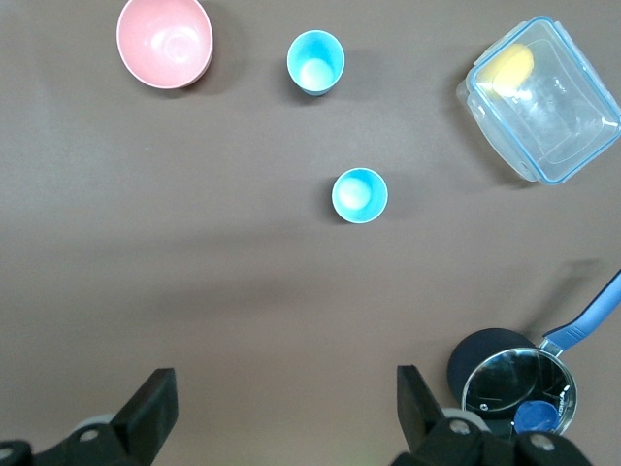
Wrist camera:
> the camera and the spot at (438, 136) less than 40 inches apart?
Yes
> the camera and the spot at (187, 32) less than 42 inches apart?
Yes
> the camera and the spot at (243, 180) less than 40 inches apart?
Yes
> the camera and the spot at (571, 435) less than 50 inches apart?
Yes
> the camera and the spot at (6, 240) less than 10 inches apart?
No
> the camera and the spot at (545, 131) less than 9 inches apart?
No
